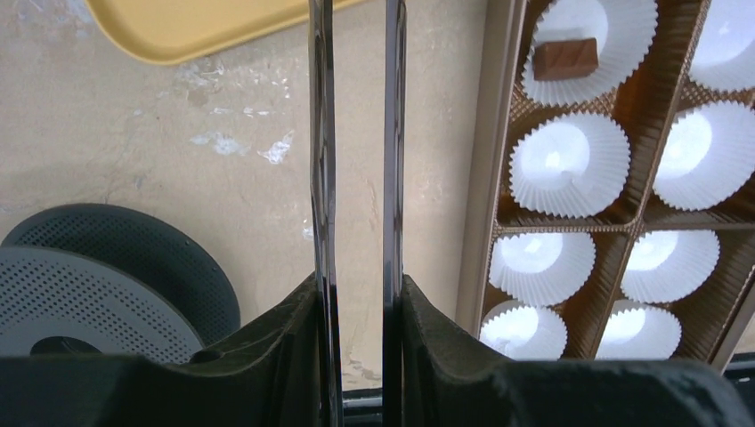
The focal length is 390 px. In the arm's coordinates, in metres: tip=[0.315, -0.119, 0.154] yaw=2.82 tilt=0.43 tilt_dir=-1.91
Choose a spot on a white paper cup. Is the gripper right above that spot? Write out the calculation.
White paper cup: at (706, 166)
Going straight down, the gripper lands at: (369, 169)
Error right in the image: about 0.231 m
Error up in the image: about 0.011 m
Image right, in the arm's axes = (cos(yaw), sin(yaw)) = (cos(2.82), sin(2.82)) = (-0.949, 0.316)
Image up, in the arm's axes = (-sin(yaw), cos(yaw)) = (-0.316, -0.949)
Move = error right * image right + error up * image up = 0.231 * (-0.949, 0.316) + 0.011 * (-0.316, -0.949) = (-0.223, 0.063) m
Goal = tip + move = (0.315, -0.119) + (-0.223, 0.063) = (0.092, -0.056) m
Length of the move = sqrt((-0.223)^2 + 0.063^2) = 0.232 m
Lined up (within 0.02 m)? 0.232 >= 0.02, so no
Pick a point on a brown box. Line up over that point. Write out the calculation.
Brown box: at (656, 93)
Going straight down, the gripper lands at: (369, 169)
Error right in the image: about 0.171 m
Error up in the image: about 0.060 m
Image right, in the arm's axes = (cos(yaw), sin(yaw)) = (cos(2.82), sin(2.82)) = (-0.949, 0.316)
Image up, in the arm's axes = (-sin(yaw), cos(yaw)) = (-0.316, -0.949)
Move = error right * image right + error up * image up = 0.171 * (-0.949, 0.316) + 0.060 * (-0.316, -0.949) = (-0.181, -0.003) m
Goal = tip + move = (0.315, -0.119) + (-0.181, -0.003) = (0.134, -0.122) m
Length of the move = sqrt((-0.181)^2 + (-0.003)^2) = 0.181 m
Lined up already (within 0.02 m)? 0.181 >= 0.02, so no
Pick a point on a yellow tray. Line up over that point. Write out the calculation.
Yellow tray: at (168, 31)
Going straight down, the gripper lands at: (369, 169)
Error right in the image: about -0.119 m
Error up in the image: about 0.090 m
Image right, in the arm's axes = (cos(yaw), sin(yaw)) = (cos(2.82), sin(2.82)) = (-0.949, 0.316)
Image up, in the arm's axes = (-sin(yaw), cos(yaw)) = (-0.316, -0.949)
Move = error right * image right + error up * image up = -0.119 * (-0.949, 0.316) + 0.090 * (-0.316, -0.949) = (0.084, -0.123) m
Goal = tip + move = (0.315, -0.119) + (0.084, -0.123) = (0.399, -0.242) m
Length of the move = sqrt(0.084^2 + (-0.123)^2) = 0.149 m
Lined up already (within 0.02 m)? 0.149 >= 0.02, so no
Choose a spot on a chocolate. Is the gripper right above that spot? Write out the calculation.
Chocolate: at (564, 60)
Going straight down, the gripper lands at: (369, 169)
Error right in the image: about 0.119 m
Error up in the image: about 0.077 m
Image right, in the arm's axes = (cos(yaw), sin(yaw)) = (cos(2.82), sin(2.82)) = (-0.949, 0.316)
Image up, in the arm's axes = (-sin(yaw), cos(yaw)) = (-0.316, -0.949)
Move = error right * image right + error up * image up = 0.119 * (-0.949, 0.316) + 0.077 * (-0.316, -0.949) = (-0.137, -0.035) m
Goal = tip + move = (0.315, -0.119) + (-0.137, -0.035) = (0.178, -0.154) m
Length of the move = sqrt((-0.137)^2 + (-0.035)^2) = 0.141 m
Lined up (within 0.02 m)? 0.141 >= 0.02, so no
